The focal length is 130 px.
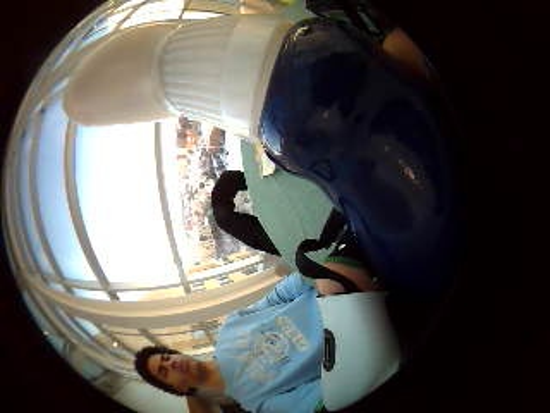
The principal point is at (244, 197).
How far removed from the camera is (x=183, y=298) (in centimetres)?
118.1

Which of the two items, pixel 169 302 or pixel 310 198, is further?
pixel 169 302

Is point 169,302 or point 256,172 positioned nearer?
point 256,172

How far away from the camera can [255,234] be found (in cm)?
79.0

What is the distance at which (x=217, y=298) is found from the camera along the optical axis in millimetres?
1281

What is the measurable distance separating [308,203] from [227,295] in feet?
5.18

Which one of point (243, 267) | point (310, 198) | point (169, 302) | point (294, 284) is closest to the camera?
point (310, 198)

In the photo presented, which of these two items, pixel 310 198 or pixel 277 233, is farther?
pixel 277 233

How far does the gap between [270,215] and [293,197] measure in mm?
133

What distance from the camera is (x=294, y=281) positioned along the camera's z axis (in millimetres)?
418

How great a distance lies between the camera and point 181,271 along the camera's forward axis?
1366mm

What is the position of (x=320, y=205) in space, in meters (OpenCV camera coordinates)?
(0.173, 0.018, 0.276)

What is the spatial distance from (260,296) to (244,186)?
1.39 m

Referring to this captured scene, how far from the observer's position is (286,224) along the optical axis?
0.39 meters

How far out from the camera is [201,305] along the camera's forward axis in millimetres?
1150

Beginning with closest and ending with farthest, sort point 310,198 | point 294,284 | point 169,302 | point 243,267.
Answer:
1. point 310,198
2. point 294,284
3. point 169,302
4. point 243,267

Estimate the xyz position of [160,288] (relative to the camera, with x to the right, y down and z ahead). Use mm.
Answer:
(-1058, 1156, 1293)

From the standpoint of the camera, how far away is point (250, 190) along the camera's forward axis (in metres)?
0.58

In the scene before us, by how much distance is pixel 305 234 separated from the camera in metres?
0.33

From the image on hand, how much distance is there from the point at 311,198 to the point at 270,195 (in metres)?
0.17

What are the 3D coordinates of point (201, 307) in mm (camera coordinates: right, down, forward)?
(-447, 1168, 1114)

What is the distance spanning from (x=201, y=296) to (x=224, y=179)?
53.45 inches

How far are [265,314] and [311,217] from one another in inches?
15.84
